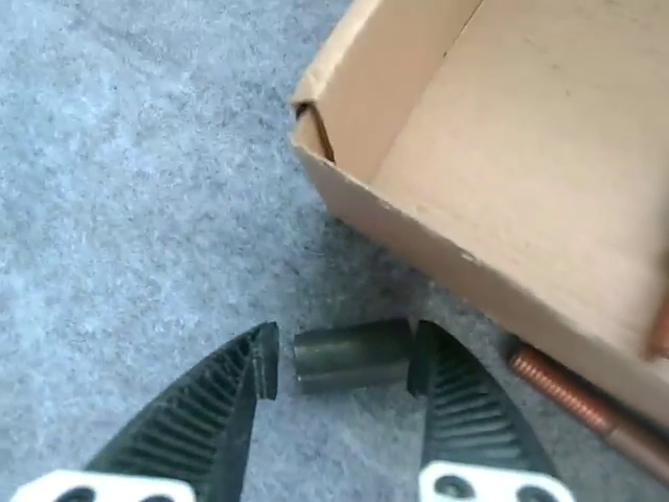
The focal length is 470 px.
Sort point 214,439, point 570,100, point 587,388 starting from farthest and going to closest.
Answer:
1. point 570,100
2. point 587,388
3. point 214,439

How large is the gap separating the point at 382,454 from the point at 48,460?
0.110m

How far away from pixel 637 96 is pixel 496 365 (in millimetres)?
97

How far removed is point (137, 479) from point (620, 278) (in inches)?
5.33

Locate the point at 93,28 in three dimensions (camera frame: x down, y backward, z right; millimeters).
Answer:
(-95, -202, -106)

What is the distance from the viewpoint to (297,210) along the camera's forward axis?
164mm

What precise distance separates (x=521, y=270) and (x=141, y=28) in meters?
0.178

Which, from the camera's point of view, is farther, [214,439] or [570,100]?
[570,100]

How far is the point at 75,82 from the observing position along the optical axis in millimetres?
196

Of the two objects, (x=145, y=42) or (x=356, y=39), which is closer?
(x=356, y=39)

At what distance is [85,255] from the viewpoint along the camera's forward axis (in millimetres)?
173

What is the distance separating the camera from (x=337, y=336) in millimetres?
147

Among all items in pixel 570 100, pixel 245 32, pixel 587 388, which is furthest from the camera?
pixel 245 32

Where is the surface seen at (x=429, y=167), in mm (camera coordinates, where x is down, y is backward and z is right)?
(-28, -159, 29)

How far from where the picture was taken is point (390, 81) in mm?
133

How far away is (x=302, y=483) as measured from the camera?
141 millimetres

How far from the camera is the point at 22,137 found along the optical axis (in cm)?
19.3

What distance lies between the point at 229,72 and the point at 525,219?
0.122 meters

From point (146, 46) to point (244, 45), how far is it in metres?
0.042

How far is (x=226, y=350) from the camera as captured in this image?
11.4 centimetres

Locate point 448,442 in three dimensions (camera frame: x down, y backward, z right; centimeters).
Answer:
(3.5, -8.6, 1.9)

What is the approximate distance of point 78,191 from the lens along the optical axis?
0.594 ft

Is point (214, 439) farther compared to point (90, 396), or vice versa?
point (90, 396)
